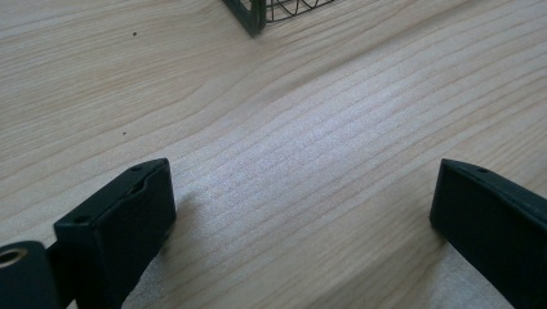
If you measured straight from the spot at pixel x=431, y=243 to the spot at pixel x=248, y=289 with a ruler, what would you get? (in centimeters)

Somewhere around 6.3 cm.

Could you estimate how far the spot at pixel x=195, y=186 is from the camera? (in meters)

The camera is 0.104 m from the spot at pixel x=195, y=186.

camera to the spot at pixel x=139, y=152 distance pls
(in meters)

Close to 0.110 m.

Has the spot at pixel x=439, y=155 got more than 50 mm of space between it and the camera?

Yep.

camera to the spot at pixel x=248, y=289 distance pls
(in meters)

Somewhere near 0.088 m.

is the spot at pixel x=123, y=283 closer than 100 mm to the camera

Yep.

